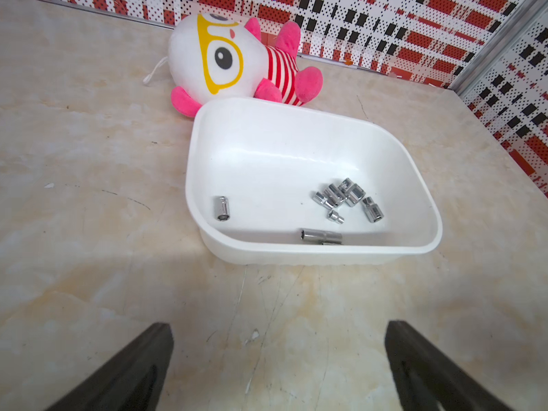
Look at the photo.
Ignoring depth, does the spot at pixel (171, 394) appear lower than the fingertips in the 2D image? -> Yes
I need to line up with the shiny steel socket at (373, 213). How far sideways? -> Right 0.119 meters
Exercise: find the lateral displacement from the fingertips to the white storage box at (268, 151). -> Left 0.011 meters
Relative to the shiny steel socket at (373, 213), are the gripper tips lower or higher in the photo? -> Lower
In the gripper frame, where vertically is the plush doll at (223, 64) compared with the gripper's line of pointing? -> Up 0.101 meters
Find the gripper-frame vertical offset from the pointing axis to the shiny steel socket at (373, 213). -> Down 0.051 meters
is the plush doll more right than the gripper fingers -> No
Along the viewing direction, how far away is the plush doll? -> 0.264 meters
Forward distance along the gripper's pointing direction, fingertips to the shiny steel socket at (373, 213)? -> 0.187 meters
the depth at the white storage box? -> 0.296 meters
